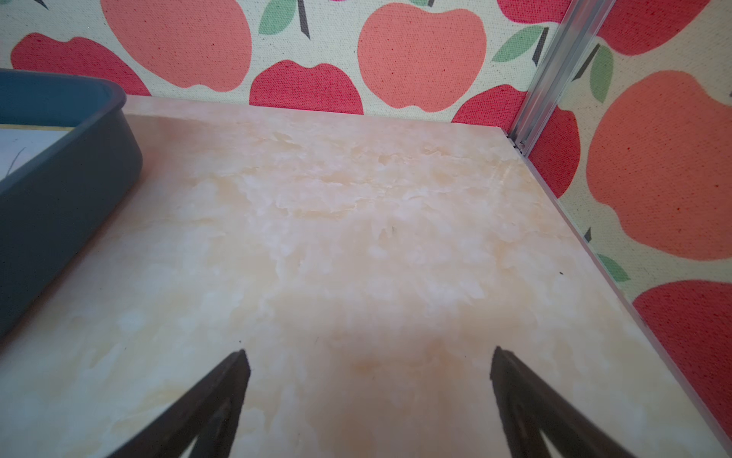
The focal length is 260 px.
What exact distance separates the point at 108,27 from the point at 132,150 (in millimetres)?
278

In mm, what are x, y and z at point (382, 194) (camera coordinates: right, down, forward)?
(19, -31, 279)

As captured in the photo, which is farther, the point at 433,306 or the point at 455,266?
the point at 455,266

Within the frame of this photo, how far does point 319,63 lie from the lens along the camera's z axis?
379mm

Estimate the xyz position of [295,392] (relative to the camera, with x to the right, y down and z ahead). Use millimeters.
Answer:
(-41, 93, 152)

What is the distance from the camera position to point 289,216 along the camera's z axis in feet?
0.791

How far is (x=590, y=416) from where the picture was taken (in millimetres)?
163

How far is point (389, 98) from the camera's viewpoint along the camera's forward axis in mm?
406

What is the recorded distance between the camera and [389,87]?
39.5 cm

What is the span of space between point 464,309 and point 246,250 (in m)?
0.181

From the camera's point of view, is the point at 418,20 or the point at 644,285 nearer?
the point at 644,285

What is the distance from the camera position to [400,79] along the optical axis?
15.24 inches

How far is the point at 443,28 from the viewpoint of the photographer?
0.347 m

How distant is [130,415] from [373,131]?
35.1 cm

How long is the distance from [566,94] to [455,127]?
0.510ft

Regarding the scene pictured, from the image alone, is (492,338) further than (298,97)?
No

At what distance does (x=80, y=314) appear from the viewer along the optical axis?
16.6cm
